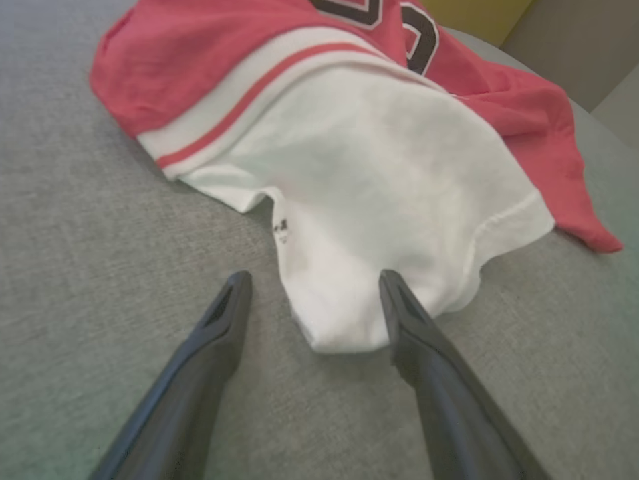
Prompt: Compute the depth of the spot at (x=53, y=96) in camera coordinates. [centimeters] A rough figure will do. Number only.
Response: 12

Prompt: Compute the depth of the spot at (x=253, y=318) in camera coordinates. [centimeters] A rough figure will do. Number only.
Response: 9

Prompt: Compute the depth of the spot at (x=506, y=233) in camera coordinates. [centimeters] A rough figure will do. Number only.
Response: 12

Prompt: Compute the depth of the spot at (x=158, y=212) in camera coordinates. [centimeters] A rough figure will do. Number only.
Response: 10

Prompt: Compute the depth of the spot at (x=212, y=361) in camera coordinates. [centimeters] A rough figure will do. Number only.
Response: 7

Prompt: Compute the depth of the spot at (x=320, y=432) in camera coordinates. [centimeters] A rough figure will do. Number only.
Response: 8

